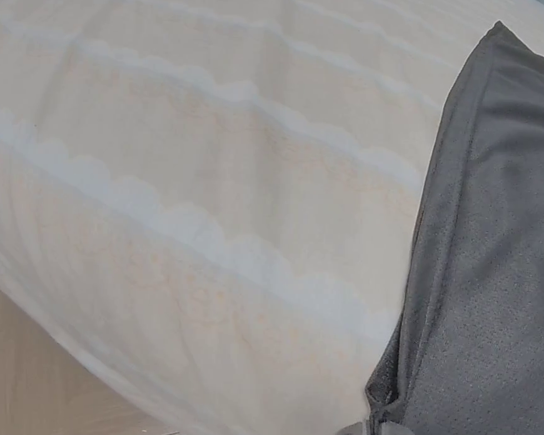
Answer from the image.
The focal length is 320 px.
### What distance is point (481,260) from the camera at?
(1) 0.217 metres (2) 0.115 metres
(2) 0.115 metres

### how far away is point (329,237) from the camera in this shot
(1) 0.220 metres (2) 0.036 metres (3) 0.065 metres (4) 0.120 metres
(4) 0.120 metres

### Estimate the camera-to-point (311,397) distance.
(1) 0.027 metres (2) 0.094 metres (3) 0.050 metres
(2) 0.094 metres

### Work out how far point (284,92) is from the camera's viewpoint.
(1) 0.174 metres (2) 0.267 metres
(1) 0.174 metres

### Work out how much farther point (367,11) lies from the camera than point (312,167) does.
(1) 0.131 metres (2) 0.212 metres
(1) 0.131 metres

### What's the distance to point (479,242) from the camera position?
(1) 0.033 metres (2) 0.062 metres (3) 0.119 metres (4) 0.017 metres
(3) 0.119 metres

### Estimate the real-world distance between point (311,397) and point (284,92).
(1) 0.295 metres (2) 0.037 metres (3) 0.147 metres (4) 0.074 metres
(3) 0.147 metres

